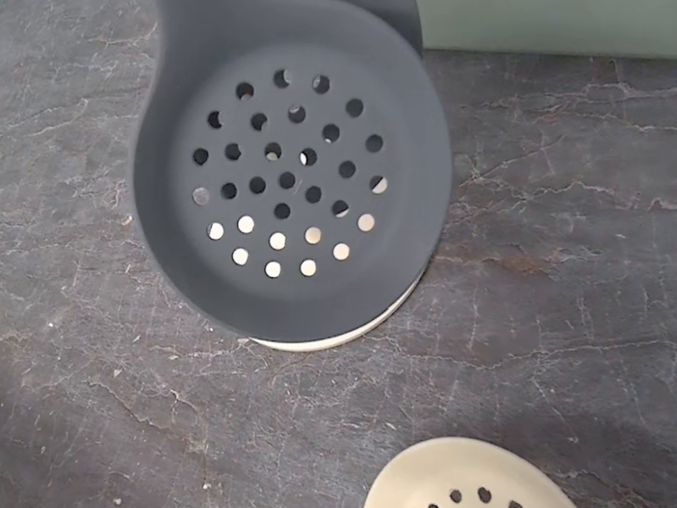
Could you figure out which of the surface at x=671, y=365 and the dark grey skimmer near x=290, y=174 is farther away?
The surface at x=671, y=365 is the farther one.
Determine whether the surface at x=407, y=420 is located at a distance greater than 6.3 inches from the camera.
yep
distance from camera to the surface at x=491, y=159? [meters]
Depth: 0.346 meters.
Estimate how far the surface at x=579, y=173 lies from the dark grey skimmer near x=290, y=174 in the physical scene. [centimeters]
I get 19.0 centimeters.
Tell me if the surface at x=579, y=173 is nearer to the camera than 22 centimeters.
nope
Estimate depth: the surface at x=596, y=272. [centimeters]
The camera is 30.1 centimeters from the surface at x=596, y=272.
